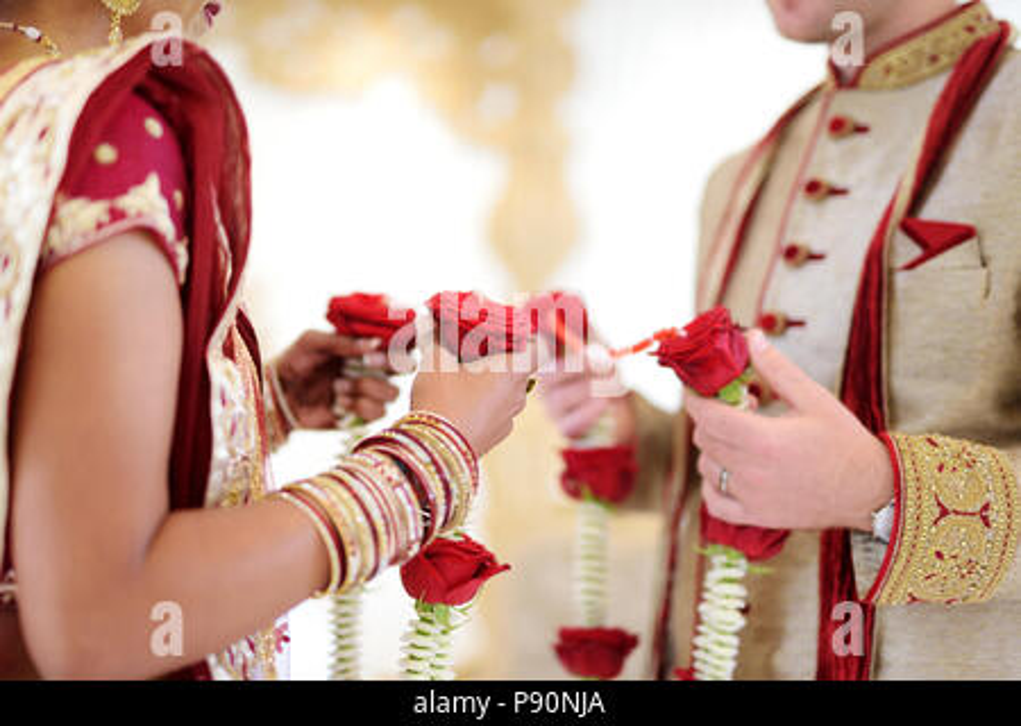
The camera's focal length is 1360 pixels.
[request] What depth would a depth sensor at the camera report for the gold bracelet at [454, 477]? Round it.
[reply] It's about 0.81 meters away.
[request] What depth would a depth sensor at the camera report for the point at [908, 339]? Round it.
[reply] The camera is 1.06 meters from the point at [908, 339].
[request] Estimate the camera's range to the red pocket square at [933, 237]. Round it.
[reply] 1.05 meters or so.
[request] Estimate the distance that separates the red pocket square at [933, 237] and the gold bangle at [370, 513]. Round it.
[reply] Best guess: 0.53 meters.
